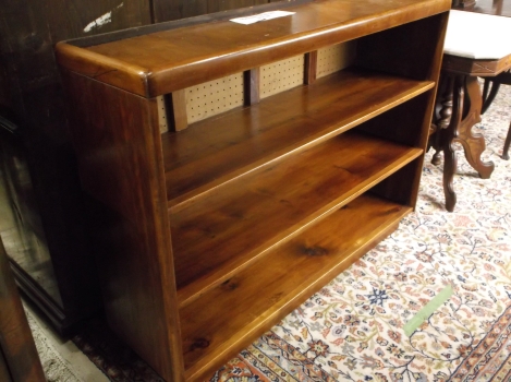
1. How far away from the viewer does the turned table leg at <459, 130> sit, in meters? Digits only.
2.87
2. Could you check if the white paper on shelf is closer to the camera than 1 meter? Reply YES or NO.
NO
3. Depth-wise, the green sticker on carpet or pixel <25, 119>: which comes first?
pixel <25, 119>
4. what is distance of pixel <138, 216> to the camera
Measure in meters. Digits only.
1.85
5. Please report the distance between the lens and pixel <25, 272>. Measure in meters. Digits only.
2.38
